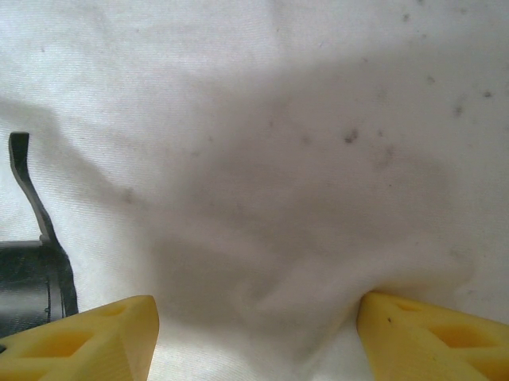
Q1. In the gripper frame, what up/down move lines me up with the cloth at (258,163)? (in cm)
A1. 3.8 up

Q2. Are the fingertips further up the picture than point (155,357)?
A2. Yes.

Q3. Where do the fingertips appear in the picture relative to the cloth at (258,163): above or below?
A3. Below.

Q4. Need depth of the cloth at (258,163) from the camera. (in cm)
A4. 9.7

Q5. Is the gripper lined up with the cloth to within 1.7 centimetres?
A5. No.

